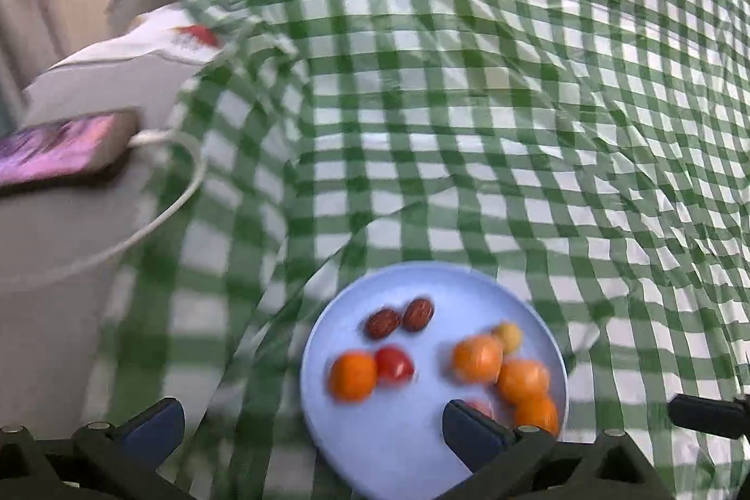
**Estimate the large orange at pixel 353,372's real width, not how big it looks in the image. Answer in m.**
~0.031 m

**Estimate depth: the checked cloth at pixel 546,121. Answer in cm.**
~44.0 cm

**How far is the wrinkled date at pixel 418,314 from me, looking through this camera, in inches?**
~11.8 in

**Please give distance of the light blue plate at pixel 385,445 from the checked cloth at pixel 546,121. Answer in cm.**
~47.8 cm

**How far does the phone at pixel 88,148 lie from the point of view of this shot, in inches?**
~8.1 in

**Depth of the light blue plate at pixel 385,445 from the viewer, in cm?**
~25.5 cm

